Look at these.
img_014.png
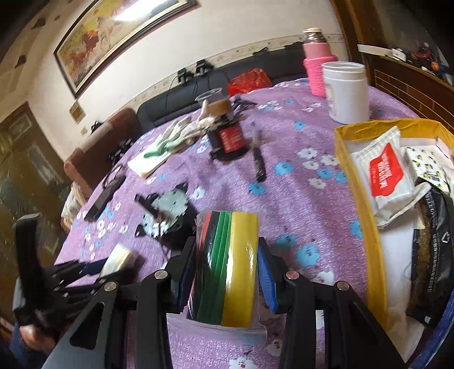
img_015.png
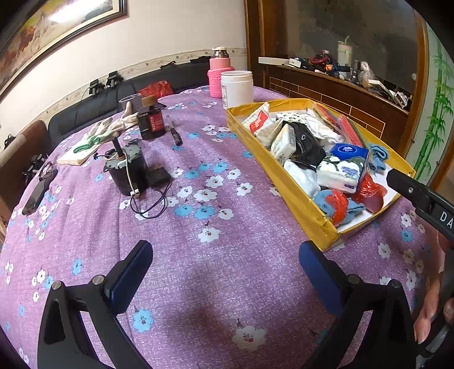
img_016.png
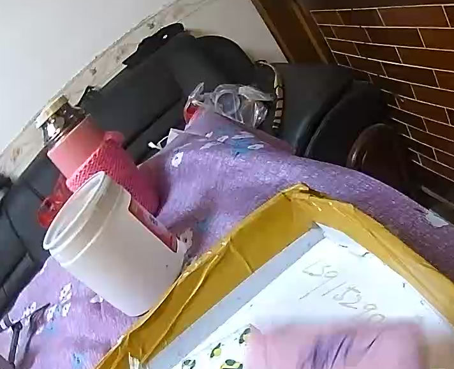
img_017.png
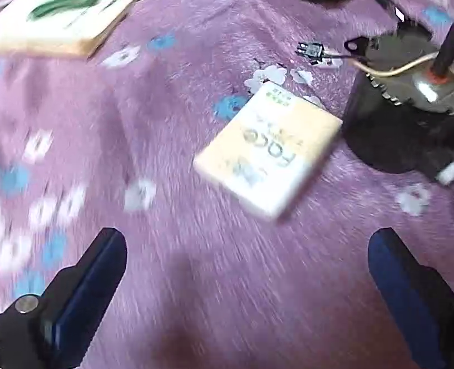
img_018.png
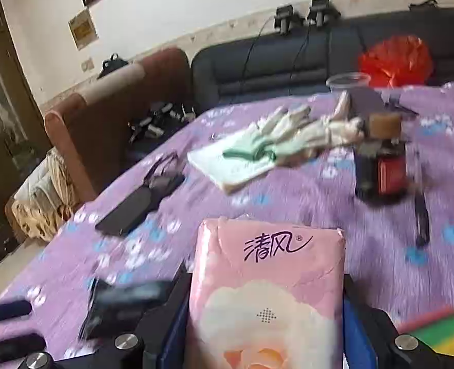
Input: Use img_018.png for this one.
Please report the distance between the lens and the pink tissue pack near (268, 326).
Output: Around 9.0 cm
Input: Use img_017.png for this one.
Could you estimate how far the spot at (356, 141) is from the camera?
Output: Around 17.2 cm
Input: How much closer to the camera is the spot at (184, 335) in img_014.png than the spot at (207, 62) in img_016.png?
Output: 130.3 cm
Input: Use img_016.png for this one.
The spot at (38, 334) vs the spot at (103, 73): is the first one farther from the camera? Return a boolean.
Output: False
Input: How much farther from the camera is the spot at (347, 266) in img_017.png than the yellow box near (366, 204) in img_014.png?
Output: 4.7 cm
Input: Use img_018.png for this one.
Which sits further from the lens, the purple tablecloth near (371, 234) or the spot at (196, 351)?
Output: The purple tablecloth near (371, 234)
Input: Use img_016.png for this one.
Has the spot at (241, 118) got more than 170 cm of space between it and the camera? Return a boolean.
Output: False
